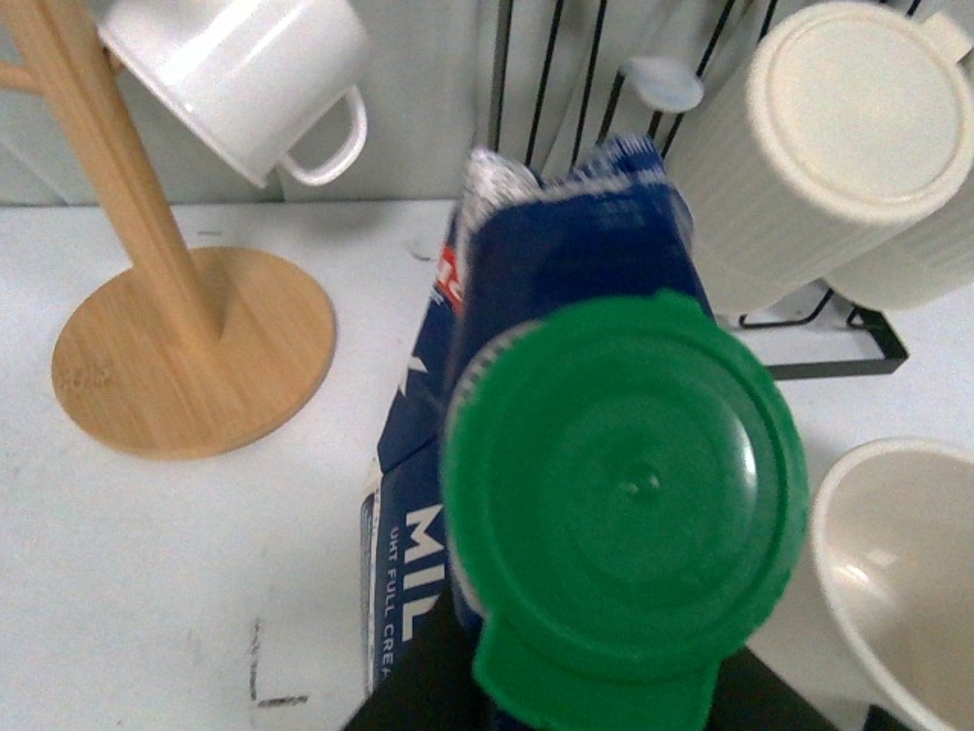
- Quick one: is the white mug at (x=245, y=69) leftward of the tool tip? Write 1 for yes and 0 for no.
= 1
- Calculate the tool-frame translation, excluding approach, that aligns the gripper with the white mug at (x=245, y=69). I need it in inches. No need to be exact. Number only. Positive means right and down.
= [-3, -2]
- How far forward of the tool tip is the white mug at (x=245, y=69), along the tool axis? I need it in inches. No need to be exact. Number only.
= 5
